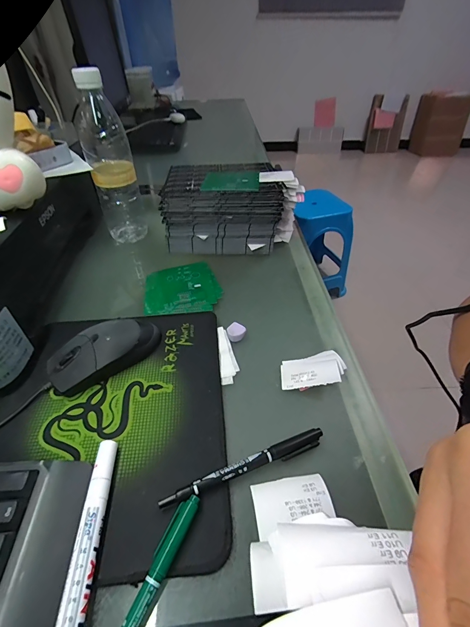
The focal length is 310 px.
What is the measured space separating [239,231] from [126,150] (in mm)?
200

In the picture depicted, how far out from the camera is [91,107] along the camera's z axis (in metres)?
0.395

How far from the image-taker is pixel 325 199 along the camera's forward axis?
140.1 cm

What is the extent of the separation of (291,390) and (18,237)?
319 mm

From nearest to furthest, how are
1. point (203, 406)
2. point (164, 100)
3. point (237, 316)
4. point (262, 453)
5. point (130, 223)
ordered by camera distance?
point (262, 453), point (203, 406), point (237, 316), point (130, 223), point (164, 100)

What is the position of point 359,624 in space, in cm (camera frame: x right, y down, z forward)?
(3.9, 9.8, 9.7)

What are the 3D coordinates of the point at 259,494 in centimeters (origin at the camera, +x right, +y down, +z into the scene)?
(1.8, 13.6, 23.0)

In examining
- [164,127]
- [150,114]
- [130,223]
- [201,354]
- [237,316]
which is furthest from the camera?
[150,114]

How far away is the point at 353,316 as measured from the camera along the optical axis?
1.570 metres

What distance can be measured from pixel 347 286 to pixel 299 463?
4.917 feet

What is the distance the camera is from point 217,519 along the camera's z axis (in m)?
0.221

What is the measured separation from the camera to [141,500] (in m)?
0.229

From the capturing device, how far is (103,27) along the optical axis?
96.6cm

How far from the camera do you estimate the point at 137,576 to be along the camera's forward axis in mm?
199

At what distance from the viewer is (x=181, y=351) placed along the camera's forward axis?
1.097 ft

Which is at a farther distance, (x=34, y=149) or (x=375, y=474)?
(x=34, y=149)

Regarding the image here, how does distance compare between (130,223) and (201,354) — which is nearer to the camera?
(201,354)

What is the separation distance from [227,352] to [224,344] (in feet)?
0.036

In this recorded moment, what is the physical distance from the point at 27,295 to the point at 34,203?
10.0cm

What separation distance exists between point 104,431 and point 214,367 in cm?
11.5

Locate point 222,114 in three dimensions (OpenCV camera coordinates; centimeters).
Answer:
(-4.9, -75.3, 115.9)

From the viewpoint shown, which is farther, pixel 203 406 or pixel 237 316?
pixel 237 316

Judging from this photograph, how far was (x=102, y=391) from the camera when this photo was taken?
0.303 meters
